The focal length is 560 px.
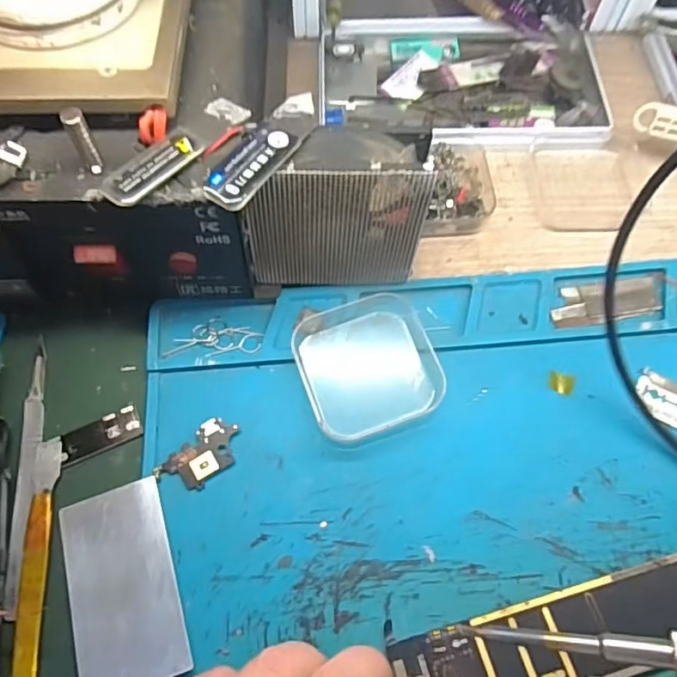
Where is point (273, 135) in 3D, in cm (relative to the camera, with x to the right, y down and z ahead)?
(-2.6, -8.2, 22.5)

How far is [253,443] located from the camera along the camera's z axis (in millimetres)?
263

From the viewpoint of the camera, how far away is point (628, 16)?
1.249 feet

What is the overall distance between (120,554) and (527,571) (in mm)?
175

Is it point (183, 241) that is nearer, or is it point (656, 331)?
point (183, 241)

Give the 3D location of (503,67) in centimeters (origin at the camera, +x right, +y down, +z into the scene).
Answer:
(10.8, -17.7, 37.1)

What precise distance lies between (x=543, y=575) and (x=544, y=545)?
0.47 inches

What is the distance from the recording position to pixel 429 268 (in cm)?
31.4

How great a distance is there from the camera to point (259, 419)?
26.8 centimetres

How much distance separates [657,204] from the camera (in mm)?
332

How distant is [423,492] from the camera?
0.254 meters

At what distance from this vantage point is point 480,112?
359mm

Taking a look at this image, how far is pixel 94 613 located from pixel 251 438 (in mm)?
96

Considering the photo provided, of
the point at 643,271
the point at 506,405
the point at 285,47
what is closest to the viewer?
the point at 506,405

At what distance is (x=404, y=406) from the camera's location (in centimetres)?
27.0

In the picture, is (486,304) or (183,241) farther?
(486,304)

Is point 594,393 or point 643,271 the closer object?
point 594,393

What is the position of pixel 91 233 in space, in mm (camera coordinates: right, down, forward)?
(-104, -44, 233)

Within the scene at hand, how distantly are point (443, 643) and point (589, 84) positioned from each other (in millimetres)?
342

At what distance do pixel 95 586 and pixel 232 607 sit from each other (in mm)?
59

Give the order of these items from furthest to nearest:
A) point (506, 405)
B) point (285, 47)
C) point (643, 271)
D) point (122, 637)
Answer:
1. point (285, 47)
2. point (643, 271)
3. point (506, 405)
4. point (122, 637)

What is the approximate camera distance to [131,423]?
26.5cm

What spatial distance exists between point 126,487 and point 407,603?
0.133 meters
